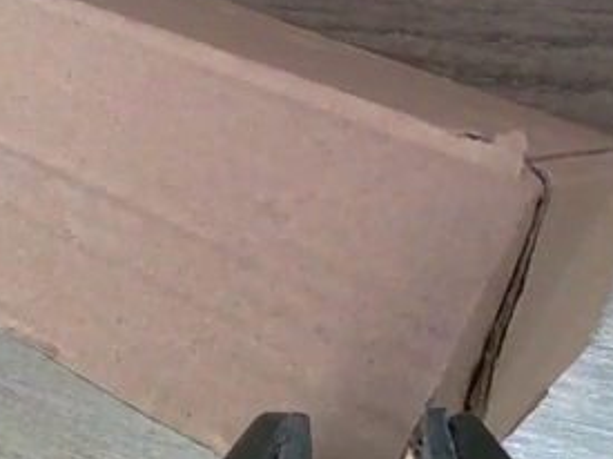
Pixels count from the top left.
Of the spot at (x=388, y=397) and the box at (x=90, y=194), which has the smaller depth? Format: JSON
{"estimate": "spot at (x=388, y=397)"}
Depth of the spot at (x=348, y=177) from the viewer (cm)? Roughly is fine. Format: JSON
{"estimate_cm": 12}
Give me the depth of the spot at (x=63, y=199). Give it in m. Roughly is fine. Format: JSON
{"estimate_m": 0.13}
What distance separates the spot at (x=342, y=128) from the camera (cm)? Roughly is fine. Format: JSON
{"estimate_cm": 12}
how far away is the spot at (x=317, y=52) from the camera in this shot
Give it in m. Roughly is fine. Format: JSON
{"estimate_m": 0.17}
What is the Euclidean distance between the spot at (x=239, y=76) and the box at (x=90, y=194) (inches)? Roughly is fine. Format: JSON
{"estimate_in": 1}
